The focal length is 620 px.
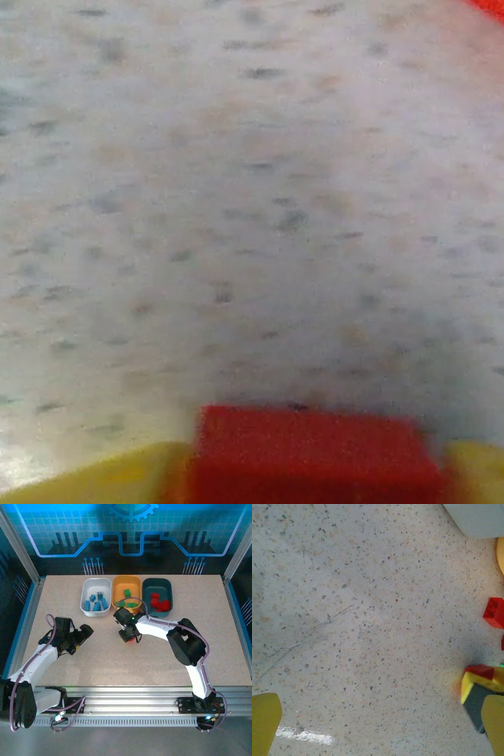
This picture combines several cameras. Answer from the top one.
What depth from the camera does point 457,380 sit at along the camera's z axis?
9.8 centimetres

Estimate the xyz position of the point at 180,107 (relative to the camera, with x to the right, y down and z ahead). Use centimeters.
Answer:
(-1.1, -2.1, 9.2)

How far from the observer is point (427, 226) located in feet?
0.311

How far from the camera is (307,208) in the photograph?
0.094m

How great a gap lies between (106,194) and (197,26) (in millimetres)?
28

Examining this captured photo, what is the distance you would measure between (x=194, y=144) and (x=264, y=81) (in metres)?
0.014

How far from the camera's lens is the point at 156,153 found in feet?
0.305

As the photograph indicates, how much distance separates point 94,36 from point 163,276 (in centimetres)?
3.6

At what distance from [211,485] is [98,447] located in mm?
29

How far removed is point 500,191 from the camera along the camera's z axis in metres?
0.094

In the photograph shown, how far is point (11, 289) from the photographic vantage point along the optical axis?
95 mm

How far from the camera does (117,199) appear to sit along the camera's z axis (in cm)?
9.4

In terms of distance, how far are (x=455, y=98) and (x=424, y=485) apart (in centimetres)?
5.6

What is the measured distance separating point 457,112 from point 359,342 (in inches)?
1.54

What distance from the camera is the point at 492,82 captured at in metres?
0.092

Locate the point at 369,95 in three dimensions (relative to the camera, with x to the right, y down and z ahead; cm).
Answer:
(1.8, -2.4, 9.2)

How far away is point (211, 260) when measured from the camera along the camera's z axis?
0.095m

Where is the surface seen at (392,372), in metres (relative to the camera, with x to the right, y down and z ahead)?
(0.023, 0.019, 0.097)
